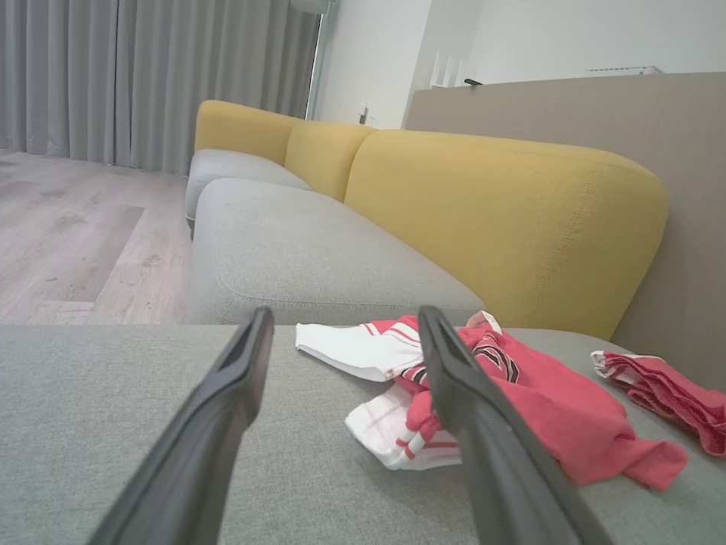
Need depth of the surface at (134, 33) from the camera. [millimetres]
2714 millimetres
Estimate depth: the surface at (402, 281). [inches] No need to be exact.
28 inches
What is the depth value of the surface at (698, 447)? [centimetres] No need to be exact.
36 centimetres
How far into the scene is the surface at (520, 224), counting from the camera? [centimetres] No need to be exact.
79 centimetres
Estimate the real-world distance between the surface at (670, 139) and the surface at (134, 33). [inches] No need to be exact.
134 inches
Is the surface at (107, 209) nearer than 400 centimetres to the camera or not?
yep
